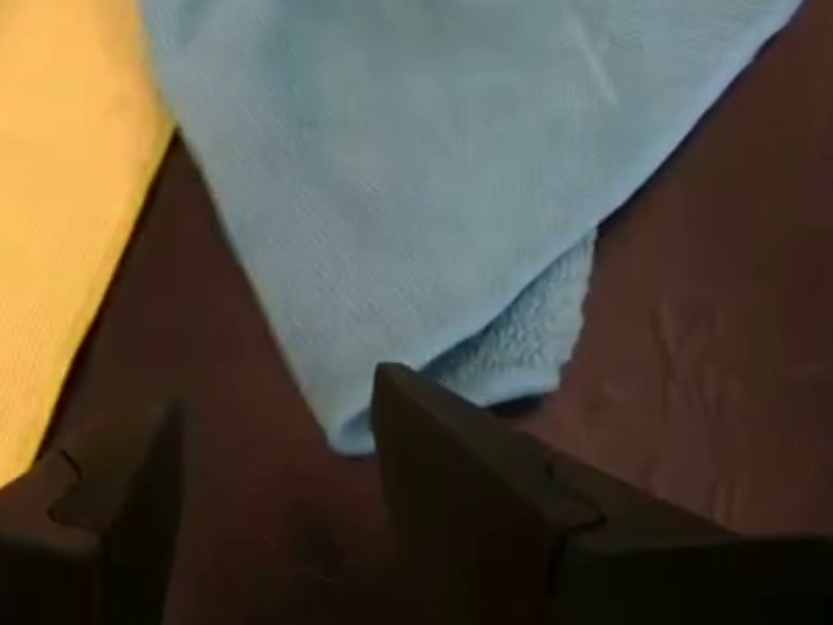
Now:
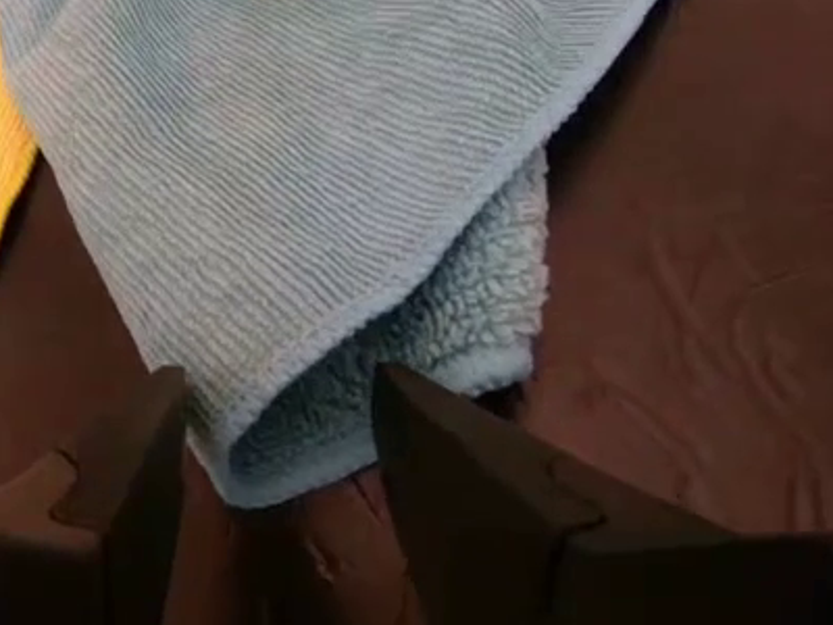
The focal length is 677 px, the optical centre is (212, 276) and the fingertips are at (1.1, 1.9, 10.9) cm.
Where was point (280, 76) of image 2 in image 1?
[399, 118]
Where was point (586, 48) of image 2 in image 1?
[644, 146]
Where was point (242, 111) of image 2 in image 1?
[365, 145]
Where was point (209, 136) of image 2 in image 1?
[337, 162]
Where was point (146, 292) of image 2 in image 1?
[287, 296]
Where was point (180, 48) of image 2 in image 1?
[315, 74]
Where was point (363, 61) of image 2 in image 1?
[471, 119]
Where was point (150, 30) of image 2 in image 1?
[291, 51]
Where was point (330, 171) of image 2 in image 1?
[435, 213]
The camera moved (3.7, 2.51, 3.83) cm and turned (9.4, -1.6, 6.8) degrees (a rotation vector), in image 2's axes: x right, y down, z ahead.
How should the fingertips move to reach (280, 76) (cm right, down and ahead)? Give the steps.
Same point in image 1: (399, 118)
Lens distortion: small
With the camera's turn undone = (399, 118) rotated by (-9.4, 1.6, -6.8) degrees = (401, 209)
Parallax in y = 209 - 76 = 133 px
Pixels from centre = 209 - 276 = -67 px
Depth = (focal length * move down - pixels from centre * move ahead) / parallax = (677 * 2.51 - (-67) * 3.83) / 133 = (1699.27 - (-256.61)) / 133 = 1955.88 / 133 = 14.7 cm
Right of the camera = (x - centre x) * depth / focal length = (280 - 212) * 14.7 / 677 = 1.5 cm
Down from the camera = (y - centre y) * depth / focal length = (76 - 276) * 14.7 / 677 = -4.3 cm
From the fingertips = (right, down, depth) - fingertips = (1.5, -4.3, 14.7) - (1.1, 1.9, 10.9) = (0.4, -6.2, 3.8) cm
Between the fingers? no
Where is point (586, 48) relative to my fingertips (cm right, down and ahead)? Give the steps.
Same point in image 1: (644, 146)
Lens distortion: small
With the camera's turn undone = (644, 146) rotated by (-9.4, 1.6, -6.8) degrees = (648, 206)
Parallax in y = 206 - 48 = 158 px
Pixels from centre = 206 - 276 = -70 px
Depth = (focal length * move down - pixels from centre * move ahead) / parallax = (677 * 2.51 - (-70) * 3.83) / 158 = (1699.27 - (-268.1)) / 158 = 1967.37 / 158 = 12.5 cm
Right of the camera = (x - centre x) * depth / focal length = (586 - 212) * 12.5 / 677 = 6.9 cm
Down from the camera = (y - centre y) * depth / focal length = (48 - 276) * 12.5 / 677 = -4.2 cm
From the fingertips = (right, down, depth) - fingertips = (6.9, -4.2, 12.5) - (1.1, 1.9, 10.9) = (5.8, -6.1, 1.6) cm
Between the fingers? no
